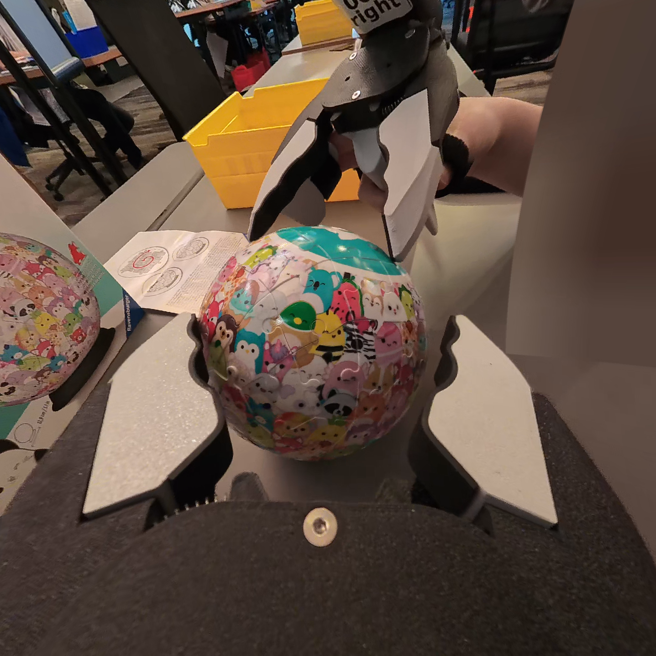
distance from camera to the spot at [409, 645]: 38mm
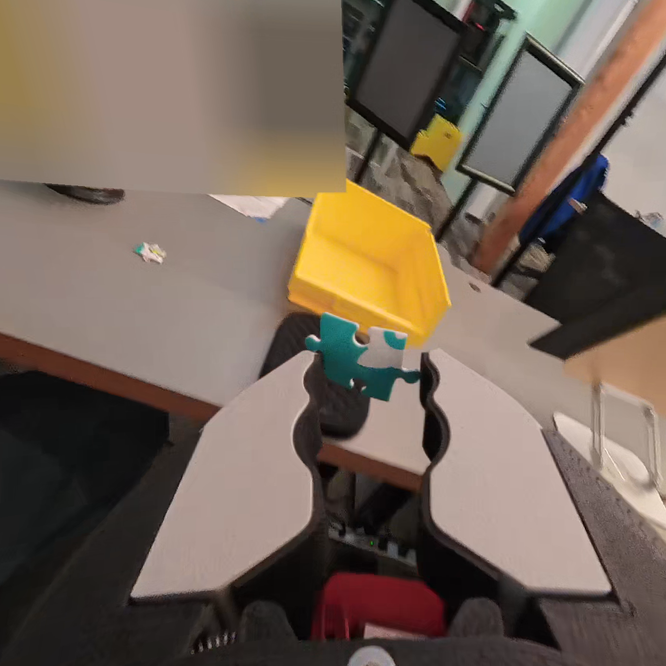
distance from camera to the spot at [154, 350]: 436mm
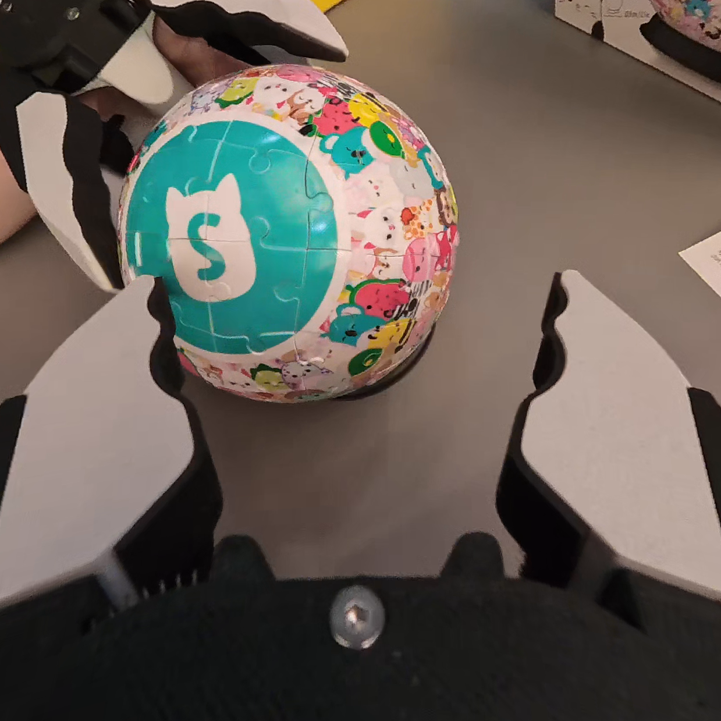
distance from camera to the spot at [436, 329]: 228mm
